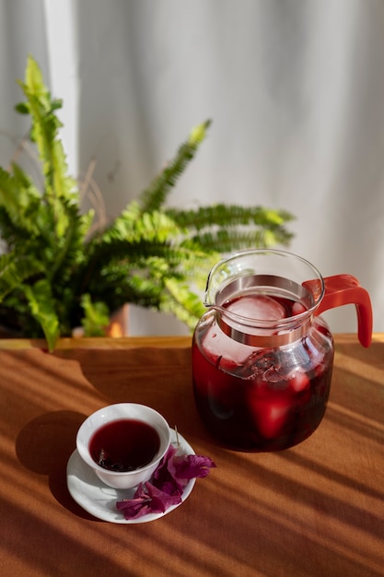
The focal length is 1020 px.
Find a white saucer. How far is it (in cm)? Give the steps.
Location: (109, 495)
Edges: (70, 493), (195, 480)
Span in pixels = √((195 − 70)² + (493 − 480)²) = 126 px
Actual span ≈ 11.3 cm
Distance = focal length × actual span ÷ span in pixels = 1020 × 11.3 ÷ 126 = 91.5 cm
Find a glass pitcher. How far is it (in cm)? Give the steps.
Location: (268, 348)
Edges: (240, 450), (294, 254)
Span in pixels = √((294 − 240)² + (450 − 254)²) = 203 px
Actual span ≈ 18.4 cm
Distance = focal length × actual span ÷ span in pixels = 1020 × 18.4 ÷ 203 = 92.5 cm
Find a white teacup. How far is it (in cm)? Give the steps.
Location: (117, 436)
Edges: (79, 453), (169, 432)
Span in pixels = √((169 − 79)² + (453 − 432)²) = 92 px
Actual span ≈ 8.5 cm
Distance = focal length × actual span ÷ span in pixels = 1020 × 8.5 ÷ 92 = 94.2 cm
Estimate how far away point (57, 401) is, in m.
1.020
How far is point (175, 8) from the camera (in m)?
1.399
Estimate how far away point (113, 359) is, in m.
1.072
